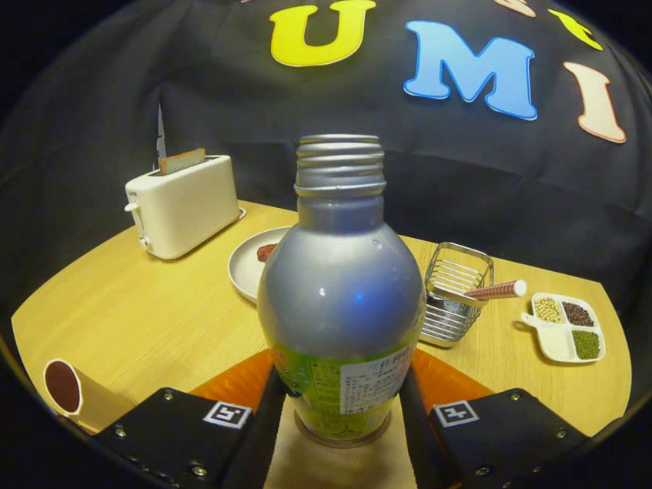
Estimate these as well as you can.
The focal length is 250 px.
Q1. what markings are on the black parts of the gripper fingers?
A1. black and white square tags

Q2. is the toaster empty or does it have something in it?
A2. there's bread sticking out the top

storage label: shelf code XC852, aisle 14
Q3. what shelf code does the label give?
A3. the shelf code is XC852.

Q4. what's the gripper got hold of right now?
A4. it's holding a silver and green metal bottle.

Q5. The cream toaster at (186, 205) closer than the table at (155, 323)?
A5. Nope.

Q6. Looking at this photo, is the pale plate at (250, 266) farther from the camera than the bottle at (339, 299)?
A6. Yep.

